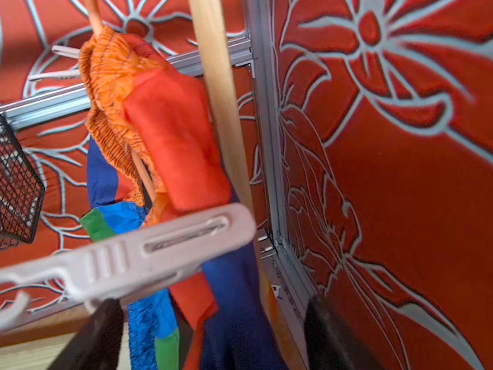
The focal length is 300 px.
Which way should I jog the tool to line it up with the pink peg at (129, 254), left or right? Left
